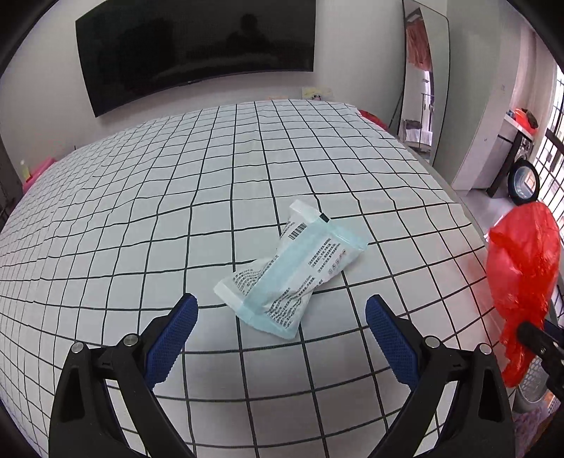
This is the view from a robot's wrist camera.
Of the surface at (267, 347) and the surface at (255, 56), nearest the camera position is the surface at (267, 347).
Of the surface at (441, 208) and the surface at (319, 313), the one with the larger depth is the surface at (441, 208).
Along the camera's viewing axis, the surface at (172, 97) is 97.8 cm out.
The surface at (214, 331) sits 15.1 cm from the camera.
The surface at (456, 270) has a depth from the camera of 17.7 cm.
